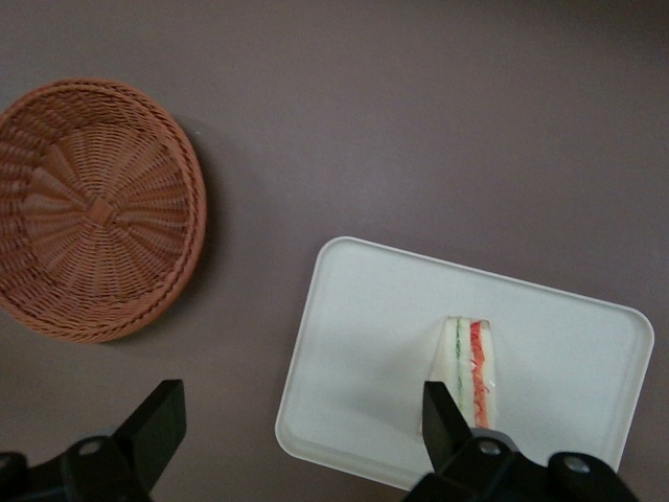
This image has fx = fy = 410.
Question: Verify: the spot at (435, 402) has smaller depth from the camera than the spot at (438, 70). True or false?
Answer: true

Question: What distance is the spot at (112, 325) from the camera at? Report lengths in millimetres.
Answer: I'd estimate 440 mm.

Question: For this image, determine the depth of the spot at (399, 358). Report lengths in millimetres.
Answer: 463 mm.

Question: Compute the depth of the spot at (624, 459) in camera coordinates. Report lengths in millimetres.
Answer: About 441 mm.

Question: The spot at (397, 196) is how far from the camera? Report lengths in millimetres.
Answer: It's roughly 464 mm from the lens.

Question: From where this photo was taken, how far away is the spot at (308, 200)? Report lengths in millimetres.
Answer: It's 474 mm away.

